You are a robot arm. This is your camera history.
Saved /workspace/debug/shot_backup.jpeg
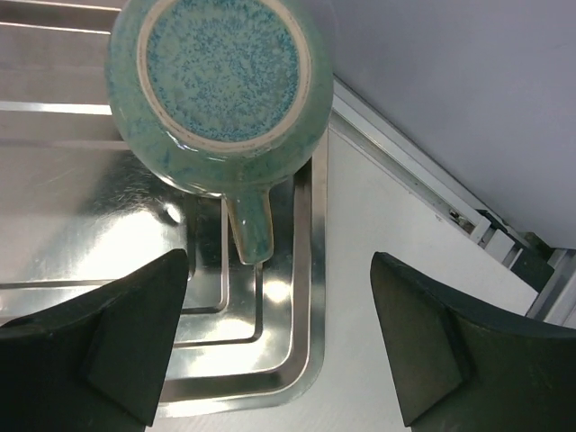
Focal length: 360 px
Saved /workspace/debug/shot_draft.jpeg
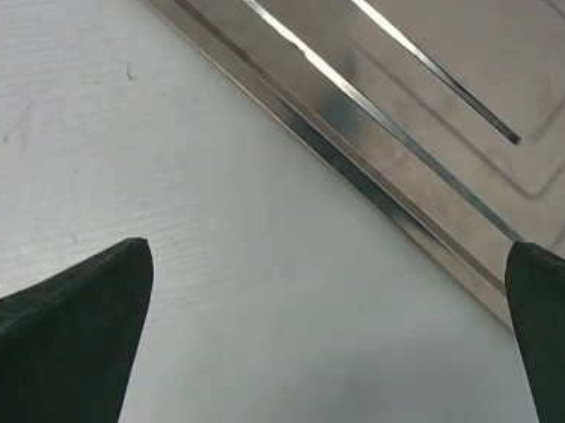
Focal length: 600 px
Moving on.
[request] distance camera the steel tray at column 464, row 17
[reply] Around 33.1 cm
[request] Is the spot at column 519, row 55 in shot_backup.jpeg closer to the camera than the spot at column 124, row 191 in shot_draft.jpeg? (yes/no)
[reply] Yes
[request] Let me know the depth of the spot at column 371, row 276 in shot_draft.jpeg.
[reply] Around 29.9 cm
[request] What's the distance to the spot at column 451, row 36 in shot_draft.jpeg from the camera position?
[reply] Around 32.7 cm
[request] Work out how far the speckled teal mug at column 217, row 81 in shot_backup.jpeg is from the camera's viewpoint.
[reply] Around 14.6 cm
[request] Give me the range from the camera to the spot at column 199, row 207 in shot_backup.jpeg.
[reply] Around 23.2 cm
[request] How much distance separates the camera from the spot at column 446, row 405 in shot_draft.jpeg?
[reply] Around 29.0 cm
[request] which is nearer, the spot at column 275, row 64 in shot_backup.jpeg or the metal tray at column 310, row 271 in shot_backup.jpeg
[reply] The spot at column 275, row 64 in shot_backup.jpeg
